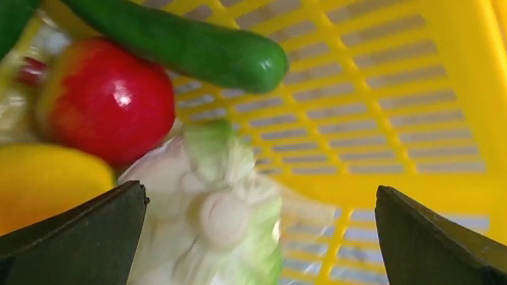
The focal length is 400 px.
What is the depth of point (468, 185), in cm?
25.0
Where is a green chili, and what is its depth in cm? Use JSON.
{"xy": [155, 27], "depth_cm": 20.3}
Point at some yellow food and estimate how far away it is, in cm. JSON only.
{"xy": [21, 189], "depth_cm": 17.4}
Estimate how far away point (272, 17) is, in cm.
20.1
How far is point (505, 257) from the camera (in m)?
0.082
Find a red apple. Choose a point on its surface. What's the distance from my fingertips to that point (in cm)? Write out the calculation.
Where the fingertips would meet: pixel (259, 193), depth ~ 14.9 cm
Red apple: pixel (108, 101), depth ~ 20.2 cm
Forward = object depth - fingertip depth = 20.2 - 14.9 = 5.3 cm
Right of the fingertips ~ -7.9 cm
Down from the fingertips ~ -4.0 cm
Distance = sqrt(forward**2 + right**2 + down**2) = sqrt(5.3**2 + (-7.9)**2 + (-4.0)**2) = 10.3 cm
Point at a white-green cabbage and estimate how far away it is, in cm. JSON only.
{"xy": [211, 225], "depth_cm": 22.7}
